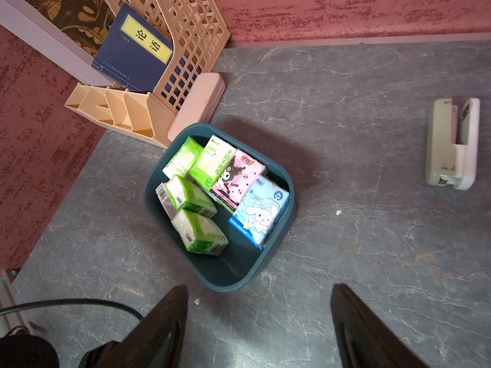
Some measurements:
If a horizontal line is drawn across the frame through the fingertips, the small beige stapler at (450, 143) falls above it.
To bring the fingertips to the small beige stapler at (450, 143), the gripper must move 21.5 cm to the right, 1.9 cm up and 16.3 cm forward.
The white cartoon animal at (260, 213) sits 25.5 cm from the camera.
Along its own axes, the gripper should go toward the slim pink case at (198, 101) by 12.5 cm to the left and 3.2 cm up.
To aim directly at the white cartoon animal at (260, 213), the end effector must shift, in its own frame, down.
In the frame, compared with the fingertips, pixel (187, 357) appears lower.
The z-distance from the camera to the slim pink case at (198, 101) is 43.0 cm.
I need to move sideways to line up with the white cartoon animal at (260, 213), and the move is 0.3 cm to the right.
